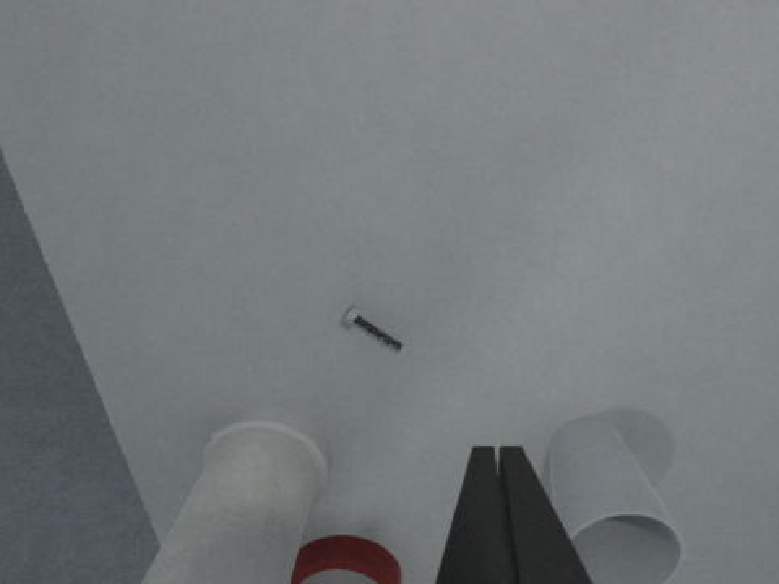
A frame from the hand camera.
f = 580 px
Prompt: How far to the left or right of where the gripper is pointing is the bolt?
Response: left by 6.3 cm

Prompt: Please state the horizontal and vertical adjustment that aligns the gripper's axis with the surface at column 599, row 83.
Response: right by 7.9 cm and up by 4.7 cm

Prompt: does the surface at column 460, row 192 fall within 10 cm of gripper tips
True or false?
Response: false

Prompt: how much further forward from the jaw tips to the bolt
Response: ~26.1 cm

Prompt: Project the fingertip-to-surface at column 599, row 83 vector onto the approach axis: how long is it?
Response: ~26.6 cm

